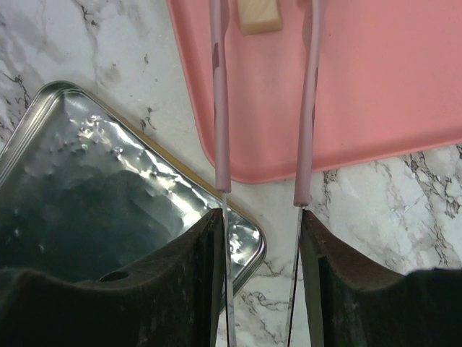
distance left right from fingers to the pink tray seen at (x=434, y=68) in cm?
Right by 10.9 cm.
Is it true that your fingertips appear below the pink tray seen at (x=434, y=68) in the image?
Yes.
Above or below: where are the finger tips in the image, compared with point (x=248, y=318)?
Above.
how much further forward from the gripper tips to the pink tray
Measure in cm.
Around 10.0 cm.
